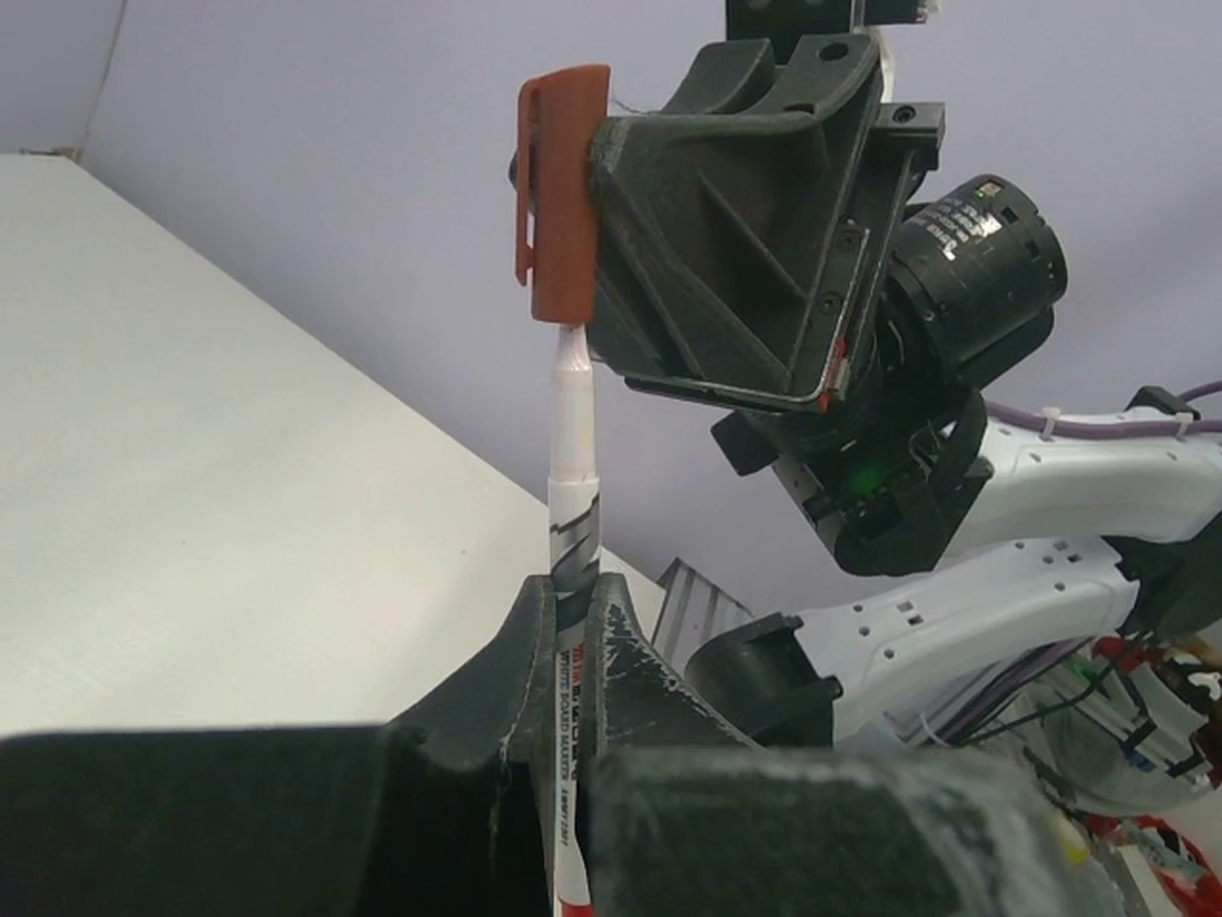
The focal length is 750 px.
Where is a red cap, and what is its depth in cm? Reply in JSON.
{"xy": [562, 106], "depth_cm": 11.8}
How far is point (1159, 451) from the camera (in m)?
0.374
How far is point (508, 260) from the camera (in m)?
0.699
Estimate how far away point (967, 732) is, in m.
0.695
